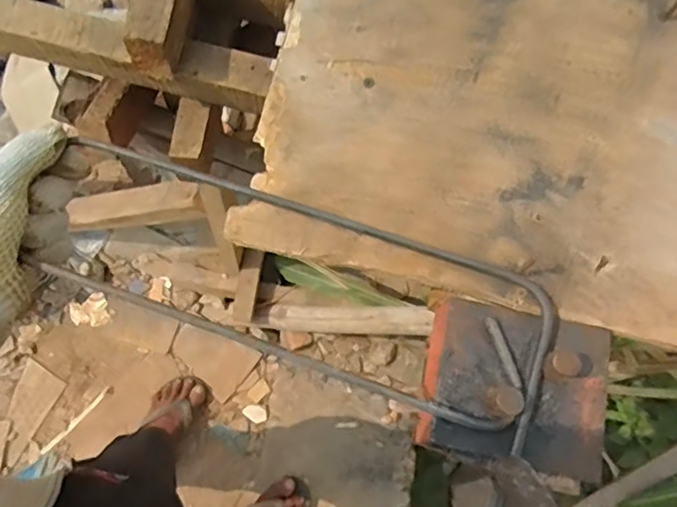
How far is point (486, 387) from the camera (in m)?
0.338
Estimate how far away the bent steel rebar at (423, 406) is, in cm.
38.6
